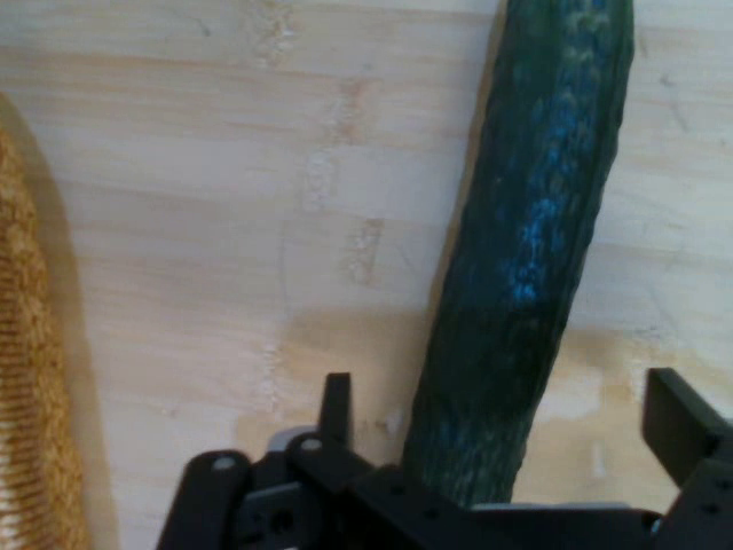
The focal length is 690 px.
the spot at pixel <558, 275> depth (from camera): 199 millimetres
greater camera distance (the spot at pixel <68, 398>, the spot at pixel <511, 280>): The spot at pixel <68, 398>
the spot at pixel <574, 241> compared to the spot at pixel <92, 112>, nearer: The spot at pixel <574, 241>
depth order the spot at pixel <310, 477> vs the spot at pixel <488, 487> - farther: The spot at pixel <488, 487>
